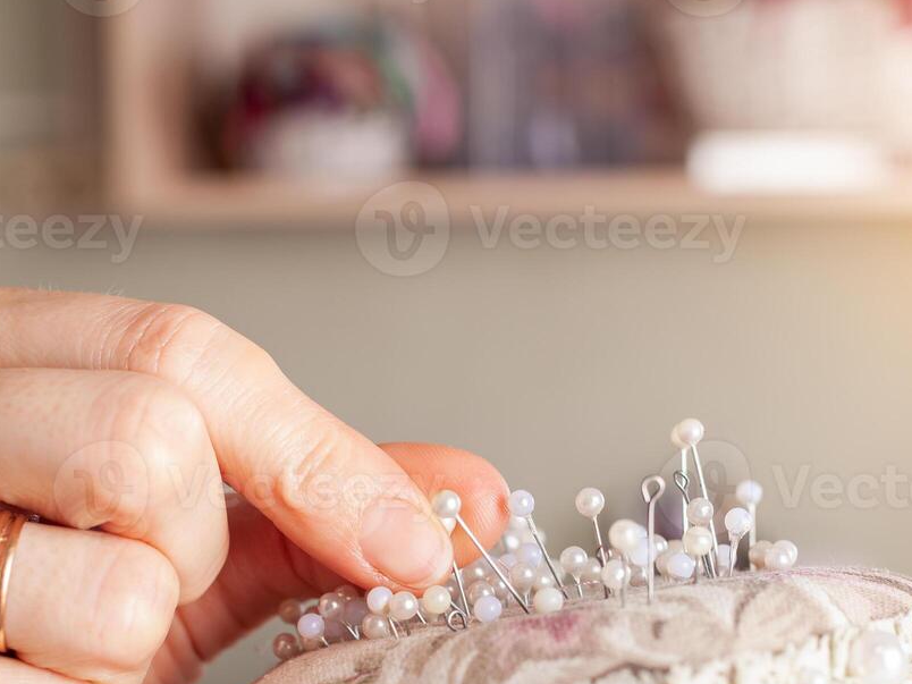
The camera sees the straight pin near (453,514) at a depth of 9.2 inches.
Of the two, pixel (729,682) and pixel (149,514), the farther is pixel (149,514).
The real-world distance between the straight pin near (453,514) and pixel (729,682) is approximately 2.4 inches.
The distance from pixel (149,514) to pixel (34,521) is 0.6 inches.
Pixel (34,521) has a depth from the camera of 8.6 inches.
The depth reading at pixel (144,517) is 8.5 inches.
